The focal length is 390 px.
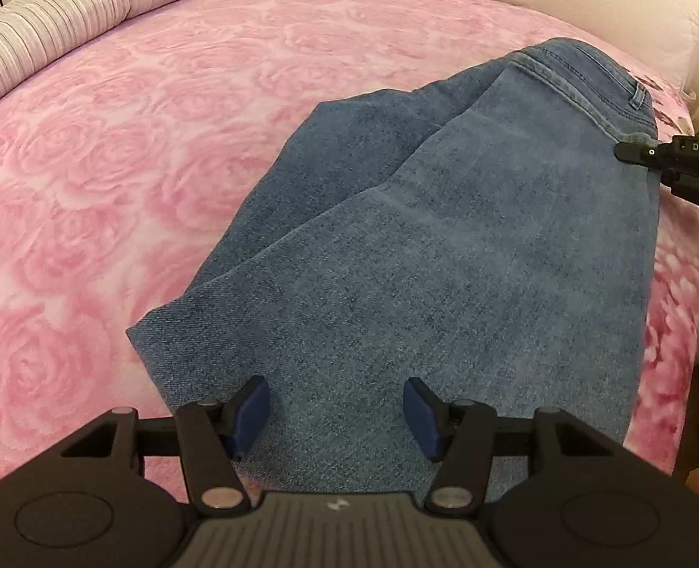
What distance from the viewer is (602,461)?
0.063 m

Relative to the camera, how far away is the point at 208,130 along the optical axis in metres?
0.303

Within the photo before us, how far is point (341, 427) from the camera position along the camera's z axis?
0.143m

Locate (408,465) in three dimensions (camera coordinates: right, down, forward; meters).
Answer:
(0.022, 0.067, 0.135)

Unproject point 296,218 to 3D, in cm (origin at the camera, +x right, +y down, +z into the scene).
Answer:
(-2.7, -3.4, 20.1)

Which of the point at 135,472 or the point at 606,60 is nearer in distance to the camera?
the point at 135,472

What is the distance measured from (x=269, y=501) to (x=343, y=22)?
572 mm

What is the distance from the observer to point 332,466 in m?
0.136

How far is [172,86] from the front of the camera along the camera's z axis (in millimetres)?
356

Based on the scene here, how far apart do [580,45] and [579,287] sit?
29.5 cm

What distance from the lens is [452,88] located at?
0.265m

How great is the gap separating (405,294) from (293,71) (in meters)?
0.310

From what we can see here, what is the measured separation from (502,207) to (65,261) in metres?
0.286

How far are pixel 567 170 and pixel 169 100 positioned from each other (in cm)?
36.3

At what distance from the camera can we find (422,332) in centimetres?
16.8

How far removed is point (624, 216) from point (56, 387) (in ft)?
1.213

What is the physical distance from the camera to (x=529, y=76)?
27.6cm

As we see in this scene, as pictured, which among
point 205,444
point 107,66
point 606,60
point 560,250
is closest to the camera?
point 205,444

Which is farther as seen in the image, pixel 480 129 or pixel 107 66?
pixel 107 66

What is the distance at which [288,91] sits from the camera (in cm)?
34.1

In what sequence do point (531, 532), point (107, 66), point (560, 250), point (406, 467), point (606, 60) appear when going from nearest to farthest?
point (531, 532) → point (406, 467) → point (560, 250) → point (606, 60) → point (107, 66)

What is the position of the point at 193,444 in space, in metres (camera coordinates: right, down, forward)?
(-0.034, 0.035, 0.077)

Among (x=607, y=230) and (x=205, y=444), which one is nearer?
(x=205, y=444)
